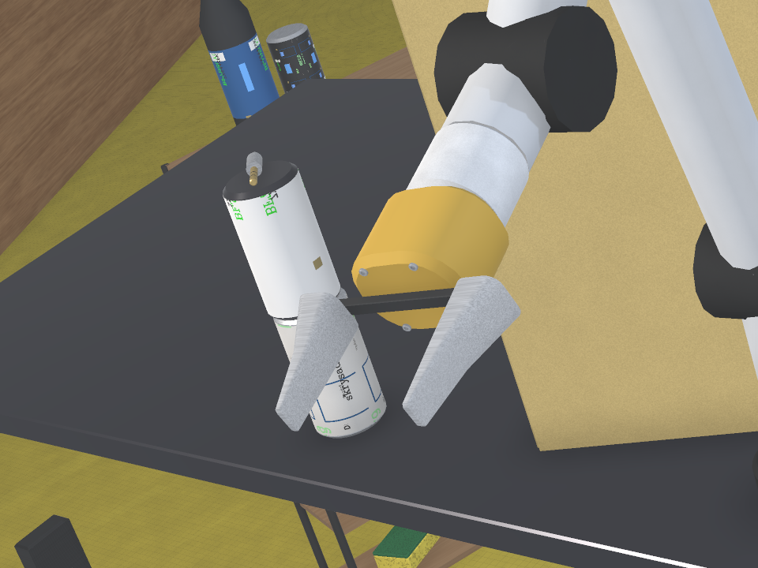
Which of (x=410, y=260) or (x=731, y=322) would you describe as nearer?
(x=410, y=260)

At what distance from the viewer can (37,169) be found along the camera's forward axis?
5.29 m

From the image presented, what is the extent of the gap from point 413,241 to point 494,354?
0.71 m

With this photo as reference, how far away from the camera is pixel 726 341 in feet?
4.55

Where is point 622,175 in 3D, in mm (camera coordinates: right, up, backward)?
(176, 79, -1344)

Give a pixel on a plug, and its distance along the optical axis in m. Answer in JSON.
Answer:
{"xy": [253, 167], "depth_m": 1.530}

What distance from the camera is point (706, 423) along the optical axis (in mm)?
1427

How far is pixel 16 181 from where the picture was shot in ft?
17.00

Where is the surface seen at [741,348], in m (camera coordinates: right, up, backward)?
(0.271, -0.048, -1.385)

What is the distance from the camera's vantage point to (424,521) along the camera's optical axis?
4.860ft

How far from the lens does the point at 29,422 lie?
185.1 centimetres

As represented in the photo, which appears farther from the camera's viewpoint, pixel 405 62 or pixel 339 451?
pixel 405 62

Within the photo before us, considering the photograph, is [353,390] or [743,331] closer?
[743,331]

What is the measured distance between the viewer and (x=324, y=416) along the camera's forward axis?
1.60 m

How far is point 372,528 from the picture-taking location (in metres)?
3.22

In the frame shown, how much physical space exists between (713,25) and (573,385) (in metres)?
0.40

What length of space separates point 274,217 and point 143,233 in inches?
28.44

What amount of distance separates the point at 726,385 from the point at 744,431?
4.3cm
